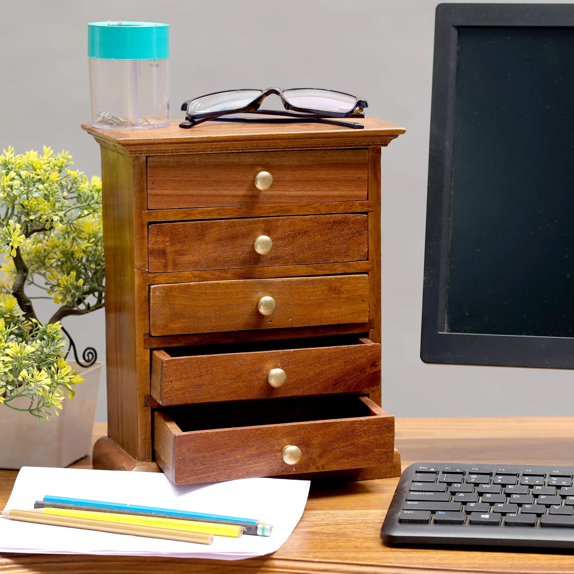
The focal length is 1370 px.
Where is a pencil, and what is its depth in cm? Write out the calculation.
Pixel: (154, 512)
Opposite edges: (37, 502), (271, 527)
Size in pixels = √((271 − 37)² + (527 − 502)²) = 235 px
Physical size ≈ 15.9 cm
Depth = focal length × physical size ÷ size in pixels = 1370 × 15.9 ÷ 235 = 92.7 cm
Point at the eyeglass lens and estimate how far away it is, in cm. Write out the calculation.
Pixel: (222, 101)
Opposite edges: (187, 109), (262, 93)
Size in pixels = √((262 − 187)² + (109 − 93)²) = 77 px
Physical size ≈ 5.9 cm
Depth = focal length × physical size ÷ size in pixels = 1370 × 5.9 ÷ 77 = 105.0 cm
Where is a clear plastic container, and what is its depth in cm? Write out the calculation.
Pixel: (129, 74)
Opposite edges: (125, 22), (132, 128)
Size in pixels = √((132 − 125)² + (128 − 22)²) = 106 px
Physical size ≈ 8.2 cm
Depth = focal length × physical size ÷ size in pixels = 1370 × 8.2 ÷ 106 = 106.0 cm
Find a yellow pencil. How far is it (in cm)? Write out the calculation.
Pixel: (149, 522)
Opposite edges: (34, 509), (242, 532)
Size in pixels = √((242 − 34)² + (532 − 509)²) = 209 px
Physical size ≈ 13.8 cm
Depth = focal length × physical size ÷ size in pixels = 1370 × 13.8 ÷ 209 = 90.5 cm
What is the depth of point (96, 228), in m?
1.132
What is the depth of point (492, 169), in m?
1.007
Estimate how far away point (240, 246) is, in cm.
102.0
